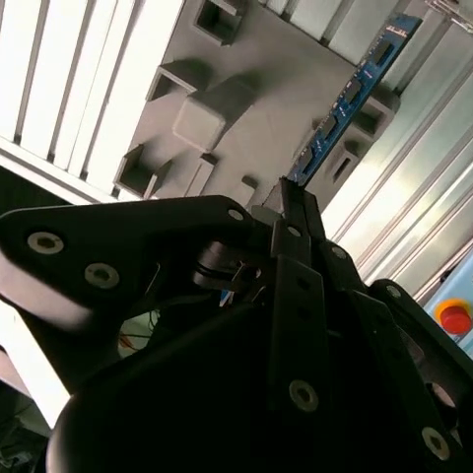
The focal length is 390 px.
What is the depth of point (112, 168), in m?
0.426
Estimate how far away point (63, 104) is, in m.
0.397
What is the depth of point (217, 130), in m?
0.240
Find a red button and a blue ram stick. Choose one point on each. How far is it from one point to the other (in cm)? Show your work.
Red button: at (455, 319), depth ≈ 39.4 cm
Blue ram stick: at (396, 33), depth ≈ 15.6 cm
Gap in the image plane ≈ 21.9 cm
Depth gap = 39.4 − 15.6 = 23.8 cm
Distance = √(gap in the image plane² + depth gap²) = √(21.9² + 23.8²) = 32.3 cm
